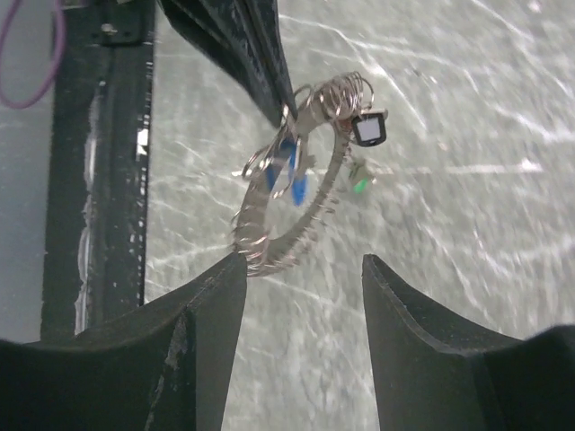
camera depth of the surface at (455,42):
41.3 centimeters
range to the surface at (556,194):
38.3 centimeters
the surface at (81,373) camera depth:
5.0 centimeters
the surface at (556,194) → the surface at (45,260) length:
56.7 centimeters
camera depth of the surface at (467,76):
40.8 centimeters
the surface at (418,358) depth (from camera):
6.5 centimeters
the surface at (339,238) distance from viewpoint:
41.7 centimeters
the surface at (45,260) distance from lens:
46.6 centimeters
